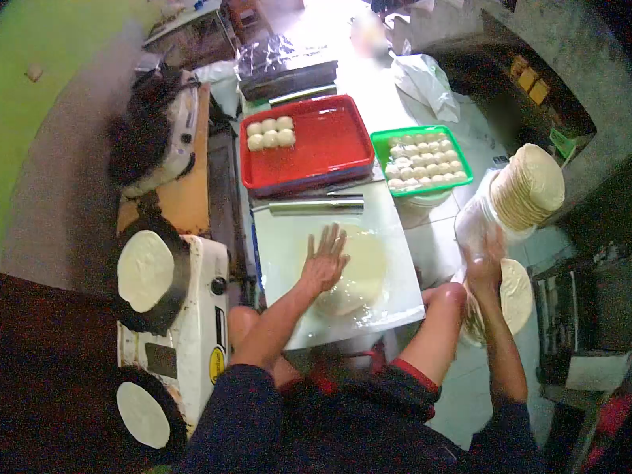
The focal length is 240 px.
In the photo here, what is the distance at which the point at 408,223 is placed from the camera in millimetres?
1110

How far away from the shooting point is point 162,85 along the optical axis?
0.80 metres

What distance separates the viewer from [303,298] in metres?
0.49

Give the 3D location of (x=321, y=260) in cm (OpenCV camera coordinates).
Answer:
(1.4, 5.7, 60.0)

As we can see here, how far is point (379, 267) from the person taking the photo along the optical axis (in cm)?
59.6

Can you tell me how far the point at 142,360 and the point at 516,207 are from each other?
4.132ft

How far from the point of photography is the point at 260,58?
2.337 ft

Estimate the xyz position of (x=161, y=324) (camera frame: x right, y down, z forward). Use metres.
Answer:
(-0.416, 0.240, 0.535)

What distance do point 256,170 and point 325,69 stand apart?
1.519ft

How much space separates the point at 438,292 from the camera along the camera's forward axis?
0.57m

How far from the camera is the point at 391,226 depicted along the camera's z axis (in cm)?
62.2

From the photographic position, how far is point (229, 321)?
1.955 ft

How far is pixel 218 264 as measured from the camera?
62.2 cm

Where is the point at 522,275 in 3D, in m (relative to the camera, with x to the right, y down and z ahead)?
(0.635, 0.115, 0.533)

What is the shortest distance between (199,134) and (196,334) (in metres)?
0.74
